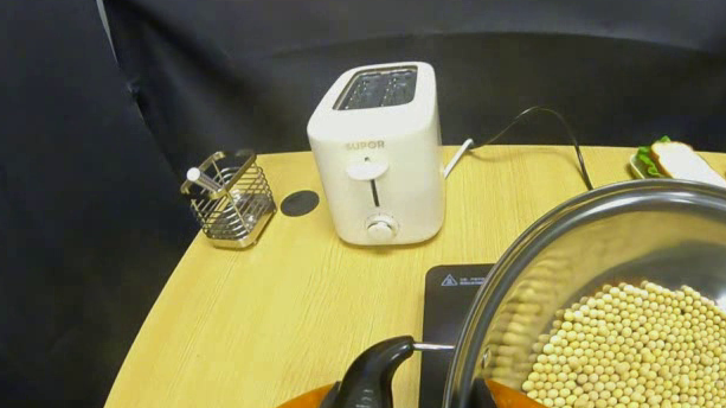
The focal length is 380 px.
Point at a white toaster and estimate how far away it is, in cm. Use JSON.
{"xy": [373, 122], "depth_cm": 31.5}
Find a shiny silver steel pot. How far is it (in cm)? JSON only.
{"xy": [674, 233], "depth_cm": 20.0}
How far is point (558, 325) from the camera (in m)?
0.202
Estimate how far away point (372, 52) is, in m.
0.533
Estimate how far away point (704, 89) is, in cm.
53.2
